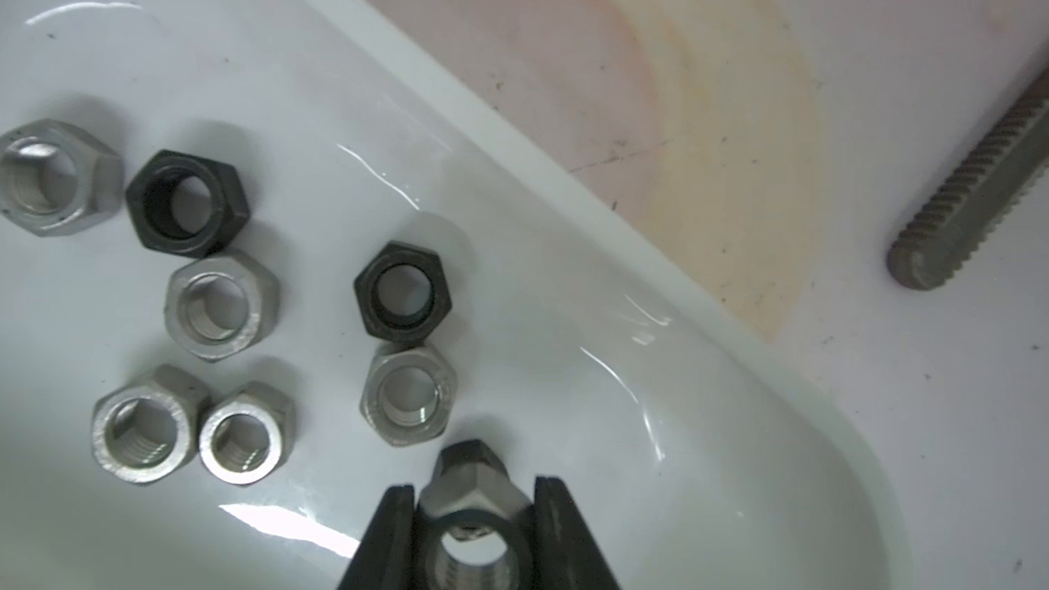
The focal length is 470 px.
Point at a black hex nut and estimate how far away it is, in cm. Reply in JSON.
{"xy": [388, 325], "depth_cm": 12.4}
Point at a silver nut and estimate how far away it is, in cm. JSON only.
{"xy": [52, 170], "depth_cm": 11.7}
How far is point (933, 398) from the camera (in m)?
0.158
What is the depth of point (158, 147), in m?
0.124
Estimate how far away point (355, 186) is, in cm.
13.0
